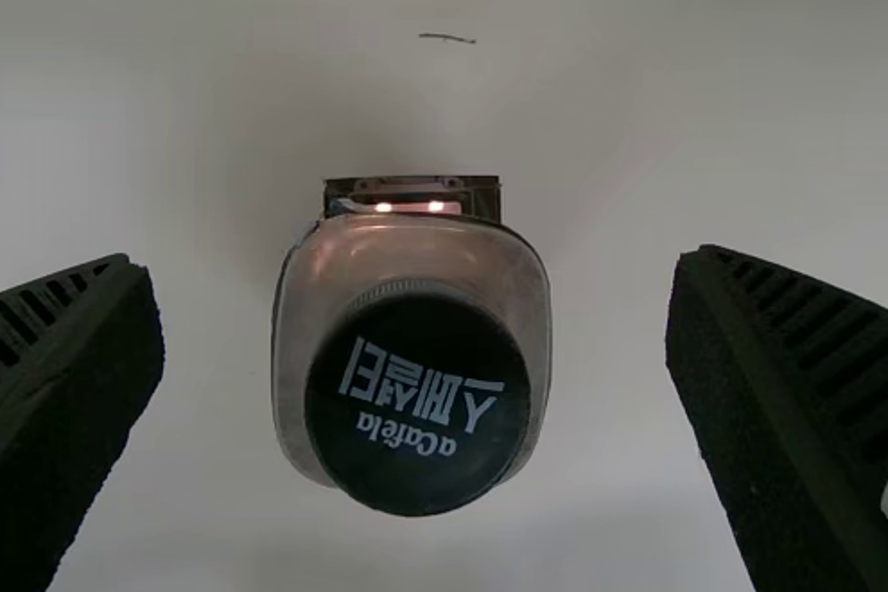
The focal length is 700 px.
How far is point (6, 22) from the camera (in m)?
0.266
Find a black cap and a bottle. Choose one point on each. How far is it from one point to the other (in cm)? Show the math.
Black cap: at (417, 383), depth ≈ 11.2 cm
Bottle: at (413, 302), depth ≈ 11.1 cm
Offset in the image plane ≈ 1.3 cm
Depth offset = 11.2 - 11.1 = 0.1 cm
Straight-line distance = sqrt(offset in the image plane^2 + depth offset^2) = sqrt(1.3^2 + 0.1^2) = 1.3 cm
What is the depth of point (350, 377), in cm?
11.1
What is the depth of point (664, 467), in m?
0.290
